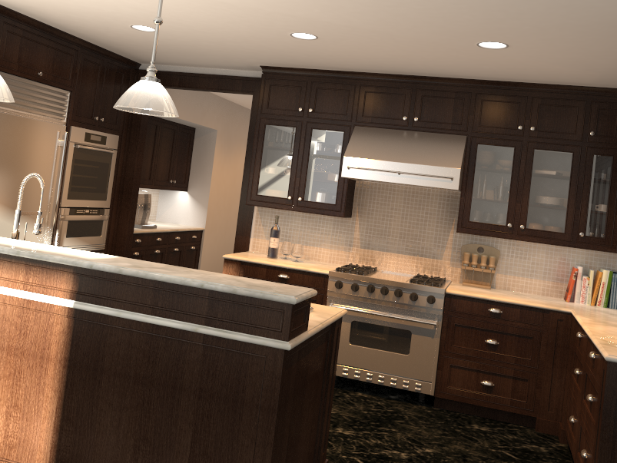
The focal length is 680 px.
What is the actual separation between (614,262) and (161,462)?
4.04 meters

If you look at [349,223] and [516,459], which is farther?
[349,223]

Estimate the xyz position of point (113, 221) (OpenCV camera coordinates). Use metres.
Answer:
(-1.91, -0.10, 6.60)

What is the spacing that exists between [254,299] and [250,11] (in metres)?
2.09

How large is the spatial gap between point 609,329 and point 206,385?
2623mm

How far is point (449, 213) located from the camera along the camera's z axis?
5849mm

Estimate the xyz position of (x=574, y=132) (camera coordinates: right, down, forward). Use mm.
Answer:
(2068, -773, 5287)

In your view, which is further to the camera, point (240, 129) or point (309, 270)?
point (240, 129)

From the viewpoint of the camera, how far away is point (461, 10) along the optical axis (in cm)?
359

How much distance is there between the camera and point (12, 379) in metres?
3.16

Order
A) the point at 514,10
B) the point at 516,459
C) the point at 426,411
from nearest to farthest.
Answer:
the point at 514,10, the point at 516,459, the point at 426,411

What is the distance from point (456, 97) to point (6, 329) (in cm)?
384

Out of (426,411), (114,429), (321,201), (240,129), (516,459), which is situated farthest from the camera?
(240,129)

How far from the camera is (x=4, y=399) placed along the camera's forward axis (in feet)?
10.4

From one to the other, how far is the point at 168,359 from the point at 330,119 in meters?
3.33

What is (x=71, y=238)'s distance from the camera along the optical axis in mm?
5961

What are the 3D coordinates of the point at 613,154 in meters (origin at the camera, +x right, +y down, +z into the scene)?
(2.33, -0.59, 5.21)

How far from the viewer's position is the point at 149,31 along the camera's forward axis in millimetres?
5031

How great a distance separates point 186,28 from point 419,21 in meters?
1.79

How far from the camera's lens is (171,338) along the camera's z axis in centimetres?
293

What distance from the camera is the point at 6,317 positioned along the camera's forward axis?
10.4 feet

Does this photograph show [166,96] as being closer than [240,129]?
Yes

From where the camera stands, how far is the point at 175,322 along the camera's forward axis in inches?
114
